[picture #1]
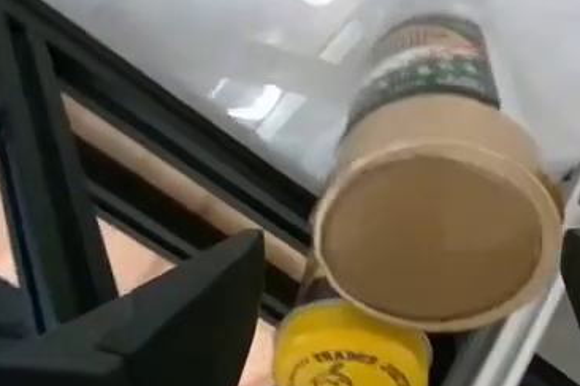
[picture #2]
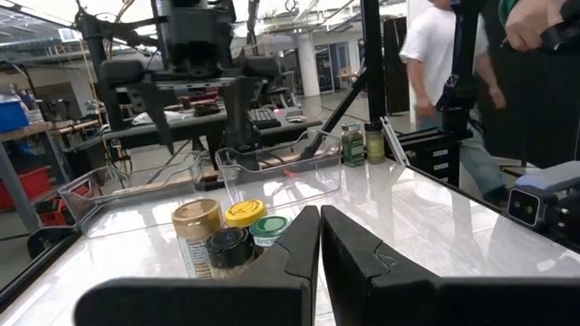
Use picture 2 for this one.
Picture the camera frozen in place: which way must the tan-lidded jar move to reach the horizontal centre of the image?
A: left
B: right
B
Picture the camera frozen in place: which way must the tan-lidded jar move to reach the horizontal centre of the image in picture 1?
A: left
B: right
A
